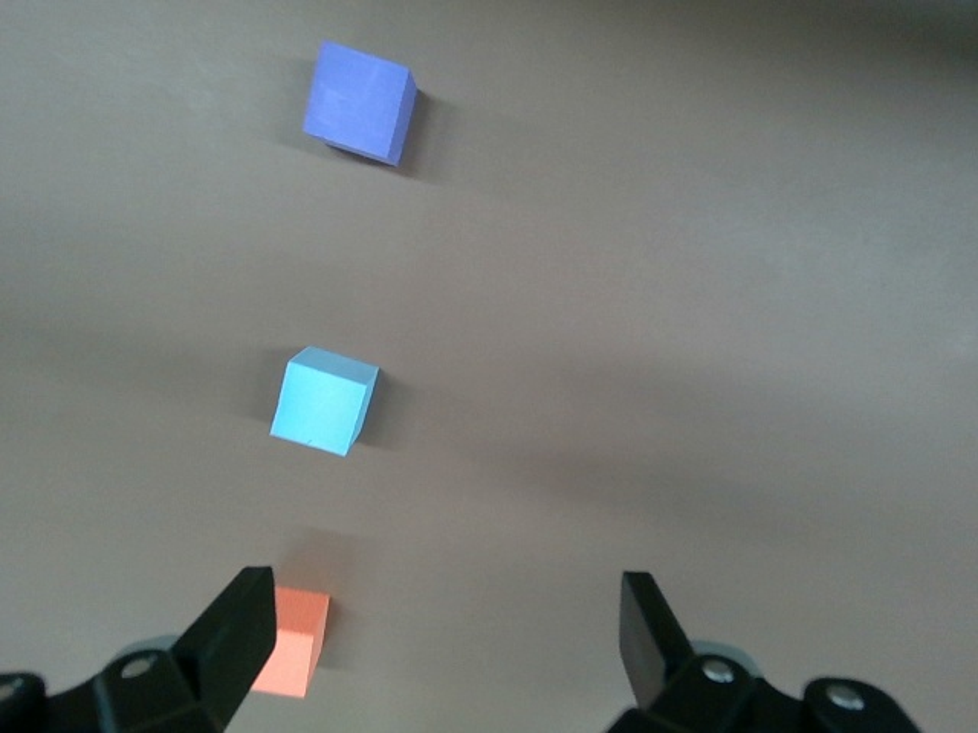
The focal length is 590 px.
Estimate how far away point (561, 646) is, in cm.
57.6
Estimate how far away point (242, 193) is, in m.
0.464
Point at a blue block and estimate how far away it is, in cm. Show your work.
Pixel: (361, 98)
Endpoints: (345, 150), (375, 57)
Apparent span = sqrt((375 - 345)^2 + (150 - 57)^2) = 98 px
Real span: about 6.4 cm
Depth = focal length * real span / apparent span = 590 * 6.4 / 98 = 38.5 cm
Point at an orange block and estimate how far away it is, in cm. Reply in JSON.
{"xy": [300, 610], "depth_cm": 52.7}
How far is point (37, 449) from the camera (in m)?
0.506
